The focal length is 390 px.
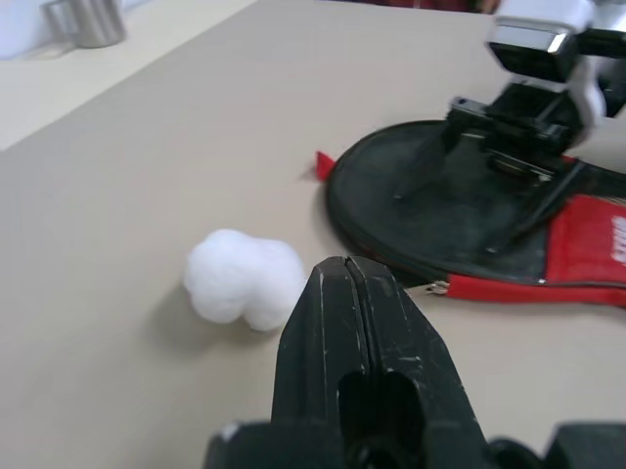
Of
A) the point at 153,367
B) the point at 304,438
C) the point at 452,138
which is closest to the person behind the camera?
the point at 304,438

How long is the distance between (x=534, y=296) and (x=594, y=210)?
0.078 metres

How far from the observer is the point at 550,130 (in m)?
0.231

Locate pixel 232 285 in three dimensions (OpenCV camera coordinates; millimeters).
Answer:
(-39, 23, 185)

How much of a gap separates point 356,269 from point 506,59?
0.703 ft

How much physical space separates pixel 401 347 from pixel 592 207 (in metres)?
0.243

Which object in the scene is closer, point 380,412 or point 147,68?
point 380,412

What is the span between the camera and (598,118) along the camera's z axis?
239 millimetres

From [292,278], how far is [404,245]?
0.253ft

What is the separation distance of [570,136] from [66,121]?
43.9 cm

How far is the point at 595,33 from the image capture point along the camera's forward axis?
198 millimetres

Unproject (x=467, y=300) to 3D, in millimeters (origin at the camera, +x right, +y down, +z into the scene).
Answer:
(88, 36, 222)

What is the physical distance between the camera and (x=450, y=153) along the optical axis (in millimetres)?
301

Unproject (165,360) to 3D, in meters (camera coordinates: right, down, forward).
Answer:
(-0.075, 0.062, 0.195)

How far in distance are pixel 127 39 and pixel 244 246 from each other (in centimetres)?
51.3

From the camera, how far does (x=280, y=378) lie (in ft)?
0.209

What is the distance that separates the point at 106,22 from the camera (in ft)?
1.734

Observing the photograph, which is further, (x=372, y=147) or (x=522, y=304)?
(x=372, y=147)

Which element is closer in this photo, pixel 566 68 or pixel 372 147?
pixel 566 68

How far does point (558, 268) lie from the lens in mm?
218

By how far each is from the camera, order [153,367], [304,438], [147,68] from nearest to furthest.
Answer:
[304,438] → [153,367] → [147,68]

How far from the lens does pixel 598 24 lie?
0.652 feet

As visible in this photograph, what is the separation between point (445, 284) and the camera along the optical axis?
0.714ft
